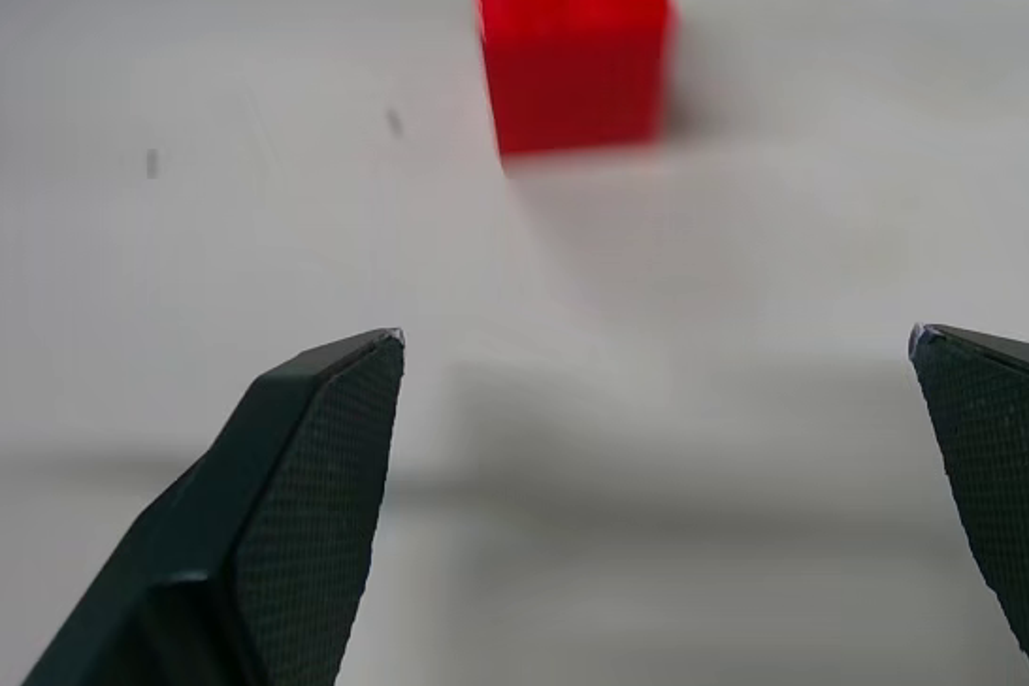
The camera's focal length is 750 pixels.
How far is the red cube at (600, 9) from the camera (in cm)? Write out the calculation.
Physical size ≈ 2.9 cm
Opposite edges: (479, 21), (670, 3)
Size in pixels = sqrt((670 - 479)^2 + (21 - 3)^2) = 192 px
Depth = focal length * physical size / size in pixels = 750 * 2.9 / 192 = 11.3 cm
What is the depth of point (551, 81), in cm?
12.3
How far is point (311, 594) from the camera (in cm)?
6.9
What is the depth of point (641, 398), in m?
0.119
